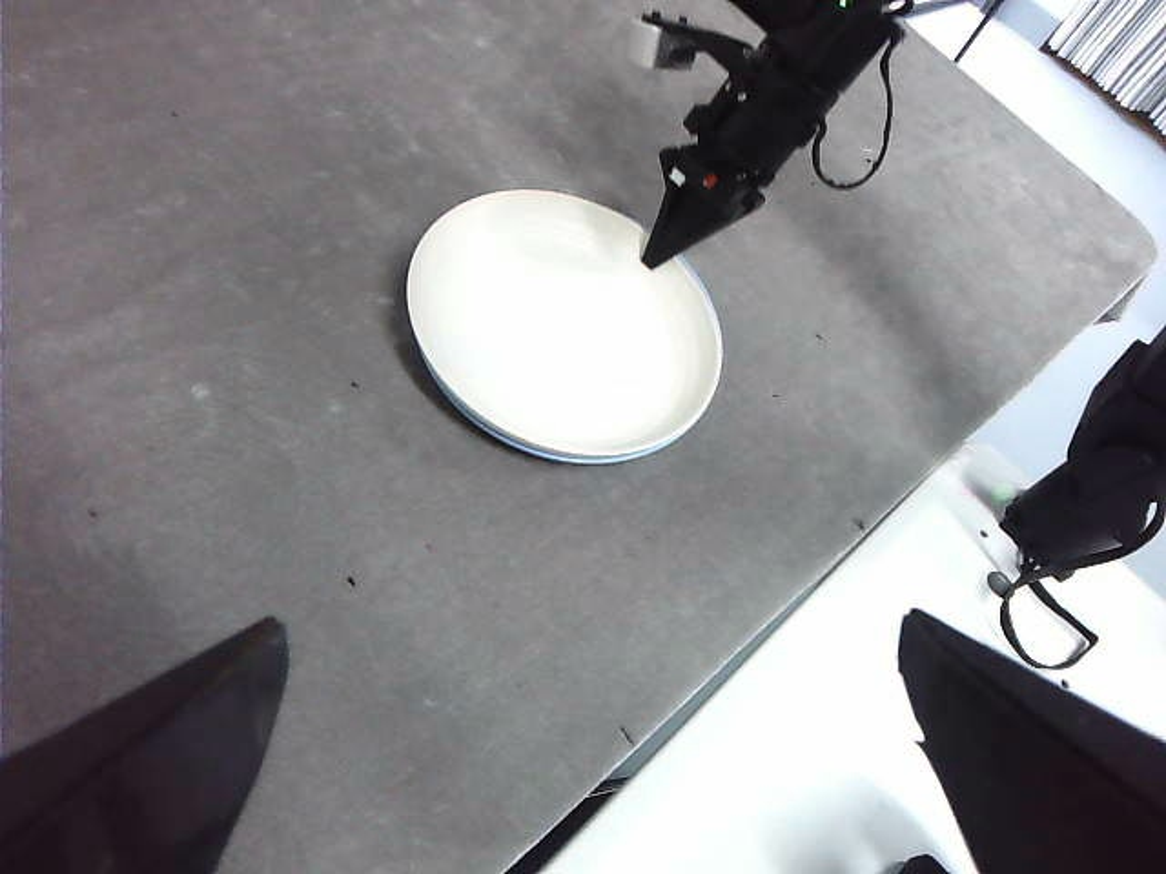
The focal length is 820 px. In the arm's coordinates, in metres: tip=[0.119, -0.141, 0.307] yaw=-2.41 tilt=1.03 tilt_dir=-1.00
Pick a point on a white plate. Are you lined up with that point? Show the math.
White plate: at (576, 354)
Spot straight below the gripper: below the picture
Offset right in the picture ≈ 0.059 m
Offset up in the picture ≈ 0.315 m
Picture right, in the arm's axes = (cos(yaw), sin(yaw)) = (cos(-2.41), sin(-2.41)) = (-0.744, -0.668)
Picture up, in the arm's axes = (-sin(yaw), cos(yaw)) = (0.668, -0.744)
Move = offset right · picture right + offset up · picture up = 0.059 · (-0.744, -0.668) + 0.315 · (0.668, -0.744) = (0.167, -0.274) m
Target = tip + move = (0.119, -0.141) + (0.167, -0.274) = (0.286, -0.415) m
Distance to move = √(0.167² + (-0.274)²) = 0.321 m
Lined up (within 0.02 m)? 0.321 ≥ 0.02, so no
